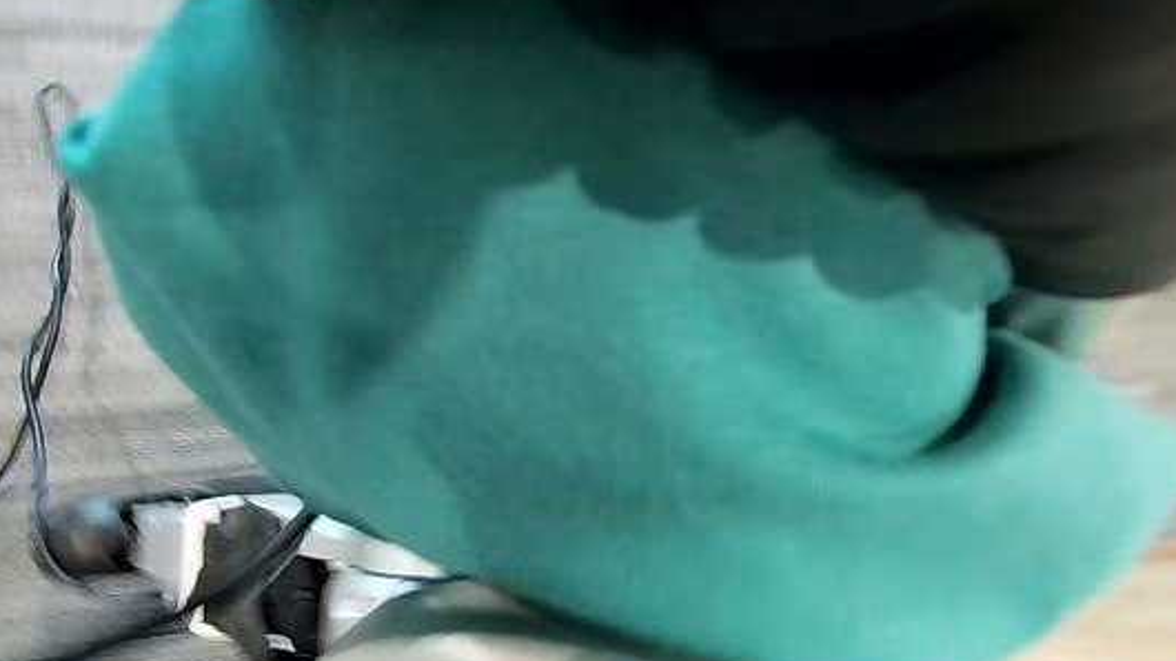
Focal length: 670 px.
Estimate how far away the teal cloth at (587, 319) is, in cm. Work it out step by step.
Physical size: about 13.9 cm
Edges: (112, 99), (1120, 567)
Size in pixels = sqrt((1120 - 112)^2 + (567 - 99)^2) = 1111 px
Depth = focal length * physical size / size in pixels = 670 * 13.9 / 1111 = 8.4 cm
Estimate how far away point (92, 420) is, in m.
0.65
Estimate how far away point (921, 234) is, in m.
0.08
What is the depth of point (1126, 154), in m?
0.06
